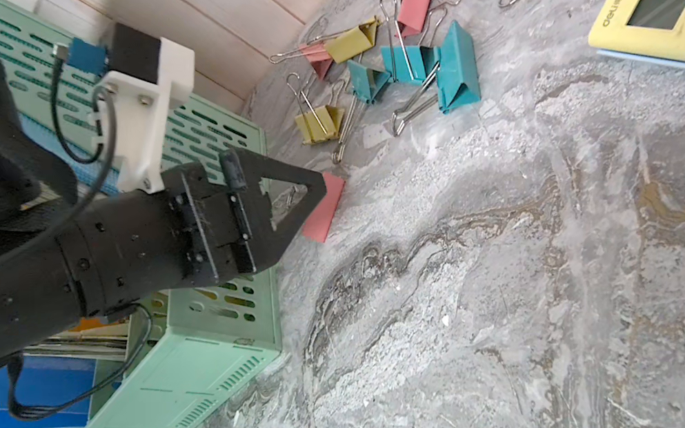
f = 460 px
i need the depth for point (x=401, y=177)
Tell me briefly. Answer: Point (x=401, y=177) sits about 33.0 cm away.
At what distance from the camera does point (x=450, y=216) appear? Tell me briefly. Answer: I'd say 27.9 cm.
What's the depth to point (x=461, y=356)? Tell me briefly. Answer: The camera is 24.2 cm from point (x=461, y=356).
If I drew a straight line from point (x=401, y=177) to point (x=8, y=293), how long would it be? Tell me briefly. Answer: ~22.0 cm
Where along the depth axis is point (x=541, y=295), counting from the camera? Tell me briefly. Answer: Its depth is about 21.3 cm.
Going by depth from the camera, is point (x=8, y=293) the nearer one relative to point (x=408, y=192)? Answer: Yes.
I'd like the distance from the camera to point (x=589, y=41). Tell me briefly. Answer: Around 23.4 cm.
